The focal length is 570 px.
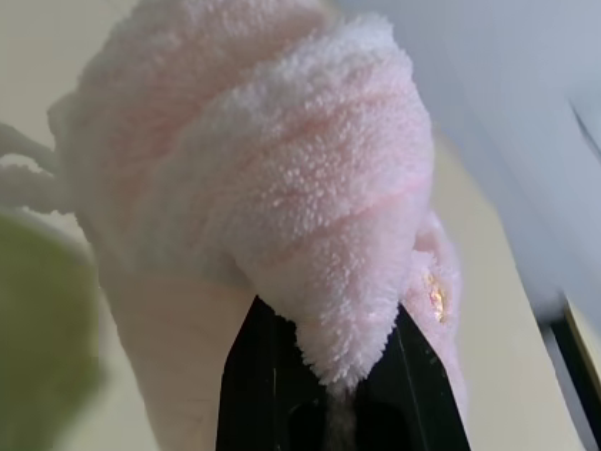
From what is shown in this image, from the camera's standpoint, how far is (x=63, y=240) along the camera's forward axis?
27.4 cm

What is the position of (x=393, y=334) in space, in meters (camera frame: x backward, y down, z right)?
(-0.099, 0.019, 0.016)

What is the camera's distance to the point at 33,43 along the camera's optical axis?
13.41 inches

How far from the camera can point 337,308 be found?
95 mm

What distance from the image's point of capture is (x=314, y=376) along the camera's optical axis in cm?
9.2

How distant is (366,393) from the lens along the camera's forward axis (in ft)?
0.288

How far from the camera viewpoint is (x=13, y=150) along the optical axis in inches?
11.23

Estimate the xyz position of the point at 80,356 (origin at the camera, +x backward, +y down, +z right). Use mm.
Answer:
(-251, 59, -100)

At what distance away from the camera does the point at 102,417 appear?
0.248m

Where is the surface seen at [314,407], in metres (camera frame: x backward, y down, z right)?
(-0.087, 0.028, 0.002)

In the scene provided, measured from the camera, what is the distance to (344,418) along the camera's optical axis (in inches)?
3.45

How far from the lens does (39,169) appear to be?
291mm
